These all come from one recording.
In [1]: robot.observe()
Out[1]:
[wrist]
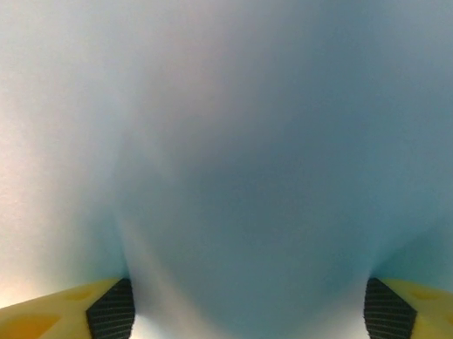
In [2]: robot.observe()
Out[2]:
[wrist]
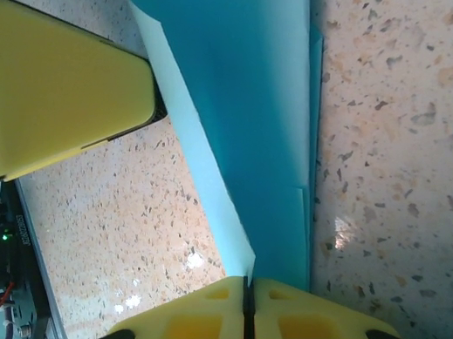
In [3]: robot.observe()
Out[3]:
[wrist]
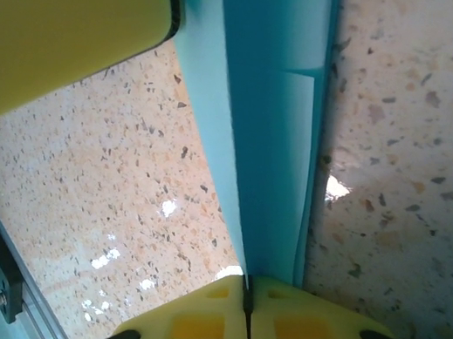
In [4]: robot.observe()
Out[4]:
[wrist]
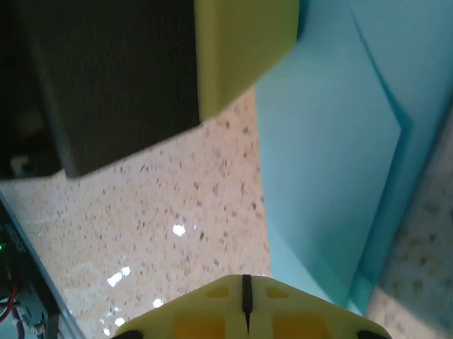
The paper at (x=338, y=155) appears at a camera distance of 3.8 inches.
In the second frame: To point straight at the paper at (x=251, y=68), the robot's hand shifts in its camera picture up.
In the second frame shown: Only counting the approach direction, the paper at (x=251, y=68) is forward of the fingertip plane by 1.4 inches.
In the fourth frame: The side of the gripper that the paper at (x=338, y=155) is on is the right.
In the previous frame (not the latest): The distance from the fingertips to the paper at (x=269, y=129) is 1.8 inches.
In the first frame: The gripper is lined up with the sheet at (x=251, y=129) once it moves 0.0 inches right and 1.8 inches up.
